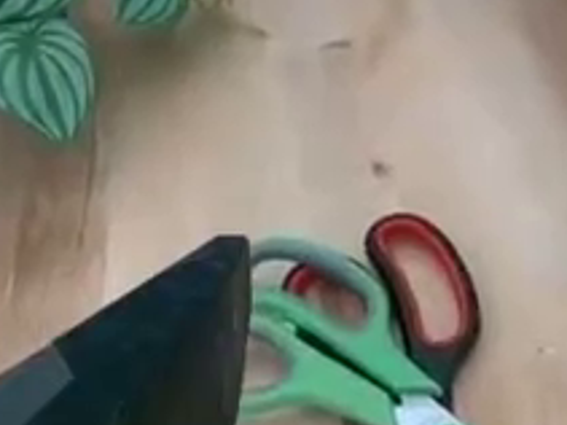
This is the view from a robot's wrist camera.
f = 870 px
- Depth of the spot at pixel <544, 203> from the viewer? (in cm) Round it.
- 37 centimeters
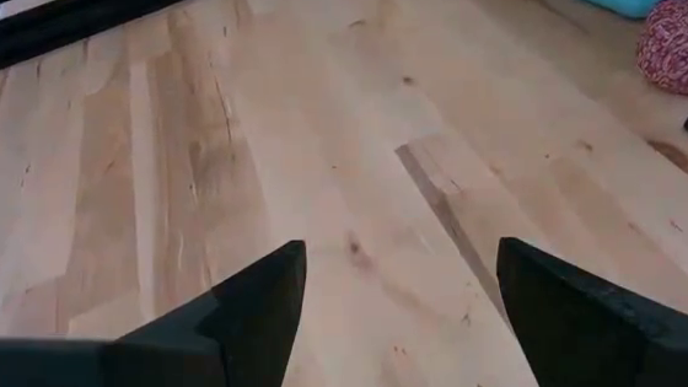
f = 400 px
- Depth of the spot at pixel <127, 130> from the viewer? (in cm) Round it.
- 34 centimeters
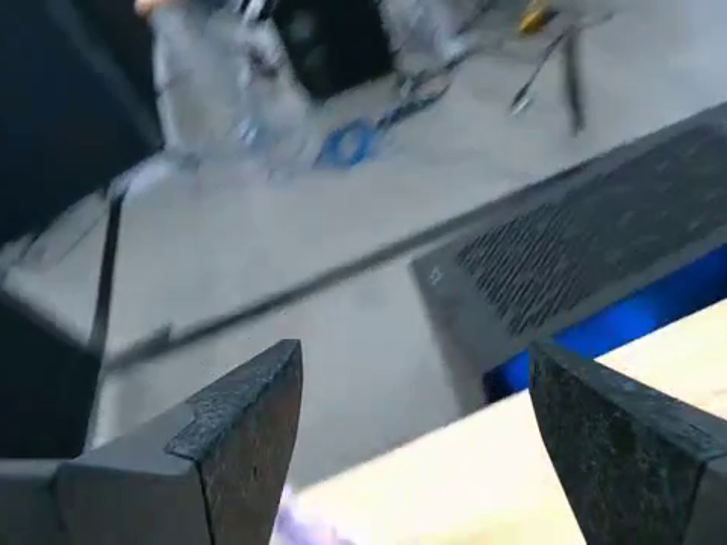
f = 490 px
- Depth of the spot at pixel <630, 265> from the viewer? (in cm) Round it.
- 68 centimeters
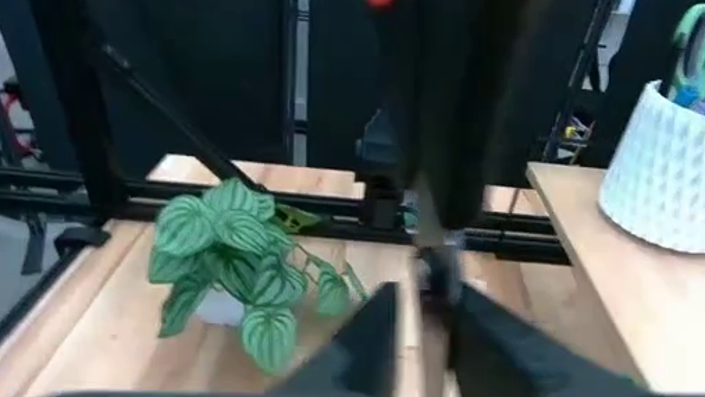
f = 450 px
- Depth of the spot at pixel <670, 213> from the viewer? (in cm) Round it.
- 38 centimeters
